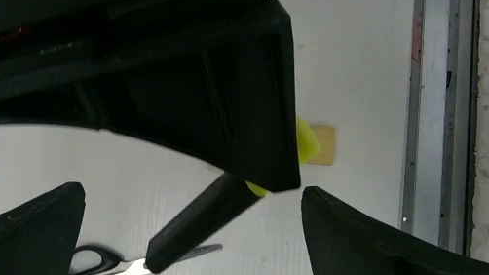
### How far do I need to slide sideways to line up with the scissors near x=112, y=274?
left 8.0cm

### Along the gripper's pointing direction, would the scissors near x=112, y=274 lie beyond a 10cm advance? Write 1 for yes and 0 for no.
0

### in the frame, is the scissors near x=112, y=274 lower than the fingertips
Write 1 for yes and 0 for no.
1

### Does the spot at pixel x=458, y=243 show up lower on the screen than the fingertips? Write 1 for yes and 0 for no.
1

